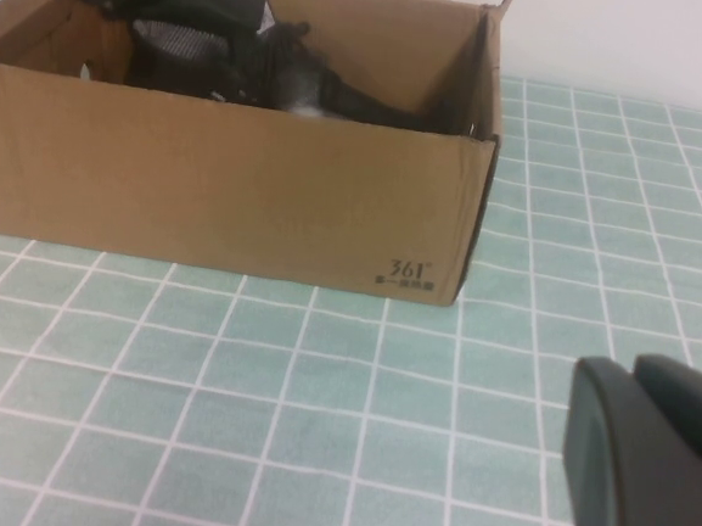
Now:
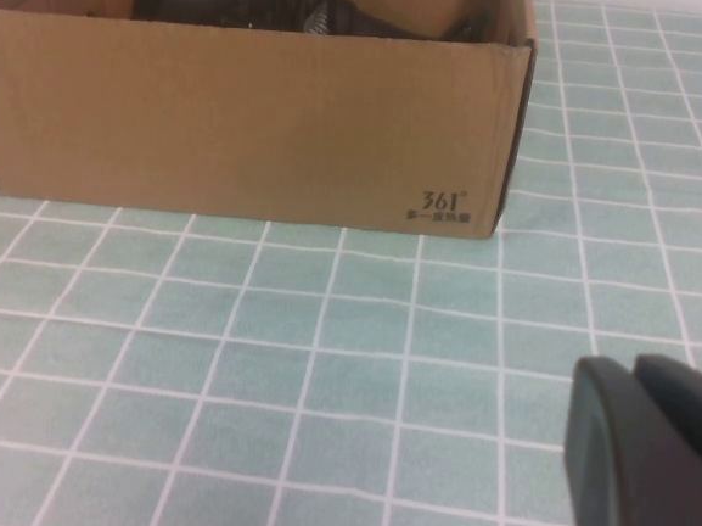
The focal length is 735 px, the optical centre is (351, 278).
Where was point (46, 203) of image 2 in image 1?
[33, 243]
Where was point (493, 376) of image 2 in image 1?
[445, 439]
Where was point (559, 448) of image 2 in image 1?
[500, 511]
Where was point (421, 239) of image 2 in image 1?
[387, 302]
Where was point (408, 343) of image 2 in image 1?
[368, 402]
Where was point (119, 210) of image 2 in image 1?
[104, 254]
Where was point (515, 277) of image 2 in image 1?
[471, 344]
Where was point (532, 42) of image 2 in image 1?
[497, 137]
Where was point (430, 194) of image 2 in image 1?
[397, 262]
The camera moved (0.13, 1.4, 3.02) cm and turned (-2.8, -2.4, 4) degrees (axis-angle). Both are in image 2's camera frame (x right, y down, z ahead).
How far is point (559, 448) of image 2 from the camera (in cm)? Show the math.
Match in image 1: (500, 511)
Lens distortion: small
Corrected for the turn = (500, 511) rotated by (2.8, 2.4, -4) degrees = (545, 462)
Shift in x = 545 - 559 = -14 px
Pixels from centre = 545 - 351 = 194 px
Depth = (focal length * move right - pixels from centre * move ahead) / shift = (735 * 0.13 - 194 * 3.02) / (-14) = (95.55 - 585.88) / (-14) = -490.33 / (-14) = 35.0 cm
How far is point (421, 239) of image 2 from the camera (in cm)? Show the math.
Match in image 1: (387, 302)
Lens distortion: small
Corrected for the turn = (387, 302) rotated by (2.8, 2.4, -4) degrees = (418, 262)
Shift in y = 262 - 239 = 23 px
Pixels from centre = 262 - 278 = -16 px
Depth = (focal length * move down - pixels from centre * move ahead) / shift = (735 * 1.4 - (-16) * 3.02) / 23 = (1029 - (-48.32)) / 23 = 1077.32 / 23 = 46.8 cm
